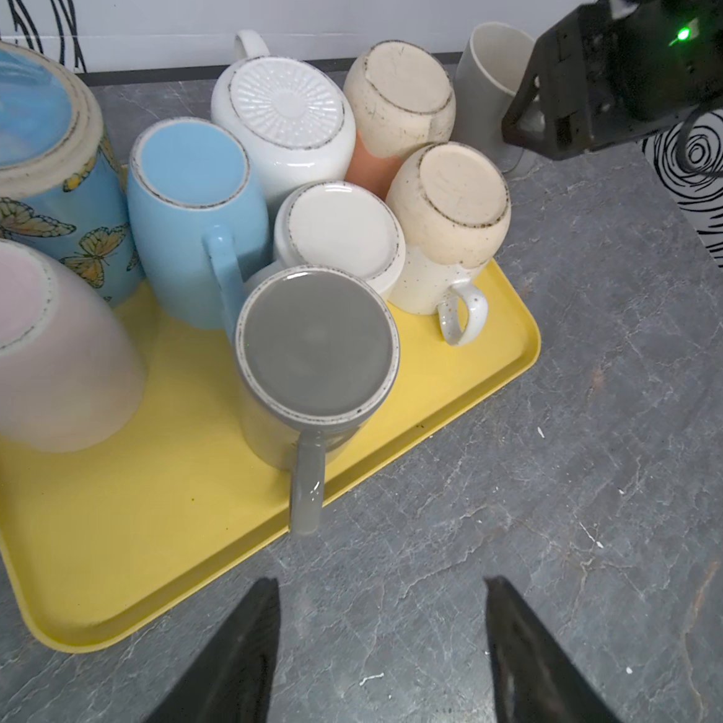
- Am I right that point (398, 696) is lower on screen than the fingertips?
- Yes.
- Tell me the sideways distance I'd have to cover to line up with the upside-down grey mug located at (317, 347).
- Left by 2.8 cm.
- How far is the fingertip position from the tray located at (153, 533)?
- 20.4 cm.
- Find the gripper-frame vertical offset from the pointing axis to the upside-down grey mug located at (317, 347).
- Up by 0.7 cm.
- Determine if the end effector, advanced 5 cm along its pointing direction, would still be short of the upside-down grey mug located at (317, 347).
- Yes.
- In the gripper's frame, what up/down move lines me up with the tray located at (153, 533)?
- Down by 10.6 cm.
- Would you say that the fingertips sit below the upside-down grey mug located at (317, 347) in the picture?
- Yes.
